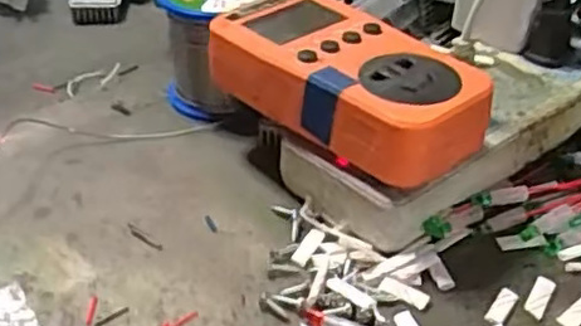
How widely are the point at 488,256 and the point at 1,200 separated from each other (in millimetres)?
223

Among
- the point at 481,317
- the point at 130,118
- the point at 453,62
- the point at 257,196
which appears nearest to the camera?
the point at 481,317

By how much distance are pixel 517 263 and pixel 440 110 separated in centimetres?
7.9

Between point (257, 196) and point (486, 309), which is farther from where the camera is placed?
point (257, 196)

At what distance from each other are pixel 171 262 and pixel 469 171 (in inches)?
5.31

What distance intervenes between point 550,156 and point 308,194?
0.13 m

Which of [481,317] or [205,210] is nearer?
[481,317]

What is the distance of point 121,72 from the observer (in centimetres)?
45.9

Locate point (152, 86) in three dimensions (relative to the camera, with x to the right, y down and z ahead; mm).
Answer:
(-79, -44, 445)

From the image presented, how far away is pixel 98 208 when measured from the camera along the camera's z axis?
0.36 metres

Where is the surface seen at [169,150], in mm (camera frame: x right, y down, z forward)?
(-62, -6, 396)

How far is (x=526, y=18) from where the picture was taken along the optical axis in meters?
0.41

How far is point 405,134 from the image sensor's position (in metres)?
0.29

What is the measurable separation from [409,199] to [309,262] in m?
0.05

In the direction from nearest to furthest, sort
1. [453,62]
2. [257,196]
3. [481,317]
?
[481,317], [453,62], [257,196]

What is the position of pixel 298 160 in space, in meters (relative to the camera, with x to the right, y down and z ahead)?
(0.004, -0.001, 0.346)

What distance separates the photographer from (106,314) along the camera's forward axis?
303 mm

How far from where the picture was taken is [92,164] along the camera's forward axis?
15.16 inches

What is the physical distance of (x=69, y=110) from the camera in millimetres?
424

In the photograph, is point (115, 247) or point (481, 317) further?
point (115, 247)

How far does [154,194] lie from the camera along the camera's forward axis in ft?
1.20

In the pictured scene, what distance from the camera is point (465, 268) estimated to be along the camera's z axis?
32.3 cm

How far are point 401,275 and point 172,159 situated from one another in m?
0.14
